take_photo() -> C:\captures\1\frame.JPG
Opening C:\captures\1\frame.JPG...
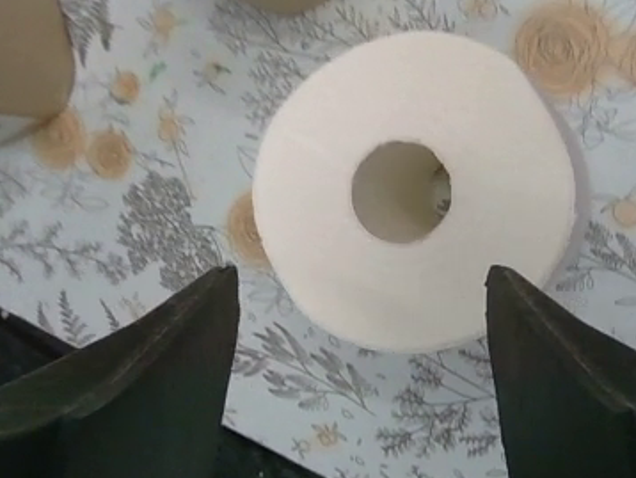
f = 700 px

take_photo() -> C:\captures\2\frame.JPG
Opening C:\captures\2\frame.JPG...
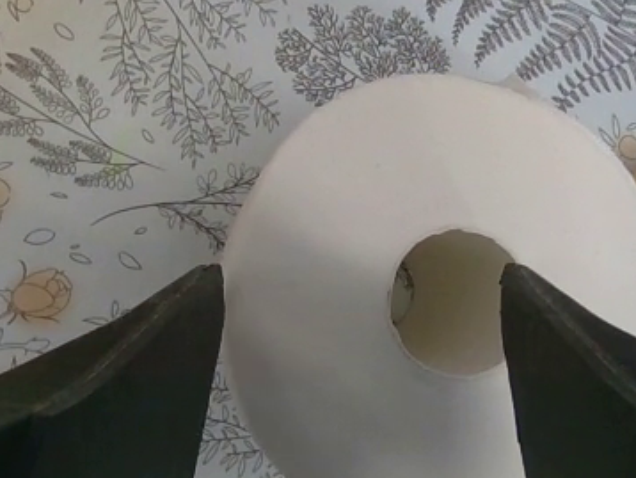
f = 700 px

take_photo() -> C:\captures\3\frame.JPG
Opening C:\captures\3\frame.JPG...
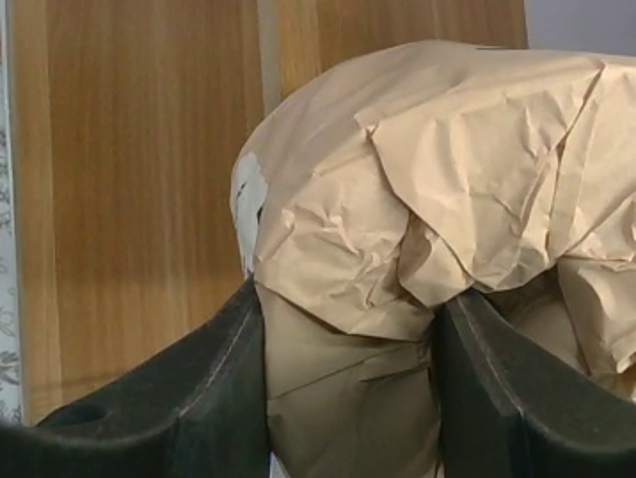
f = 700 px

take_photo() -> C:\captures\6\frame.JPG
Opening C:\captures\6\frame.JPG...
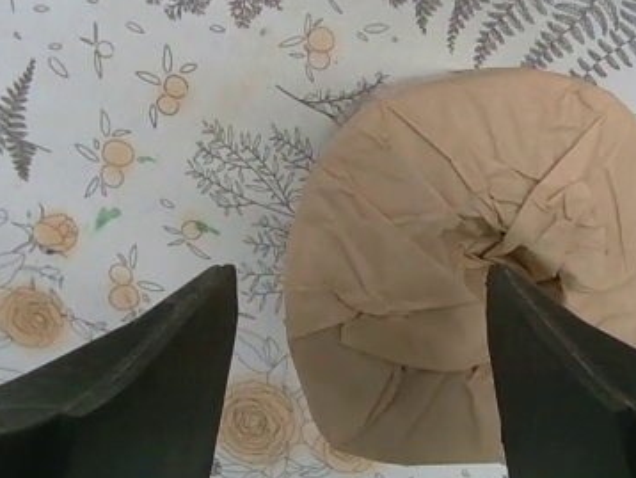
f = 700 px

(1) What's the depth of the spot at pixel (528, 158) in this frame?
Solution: The depth is 16.5 cm.
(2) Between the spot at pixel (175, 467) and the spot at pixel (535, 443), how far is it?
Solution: That's roughly 5.4 cm.
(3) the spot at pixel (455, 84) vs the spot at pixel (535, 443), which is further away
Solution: The farther one is the spot at pixel (455, 84).
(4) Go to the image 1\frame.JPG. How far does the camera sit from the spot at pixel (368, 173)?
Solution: Depth: 23.7 cm.
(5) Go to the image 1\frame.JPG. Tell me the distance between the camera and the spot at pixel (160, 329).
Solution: Its depth is about 10.8 cm.
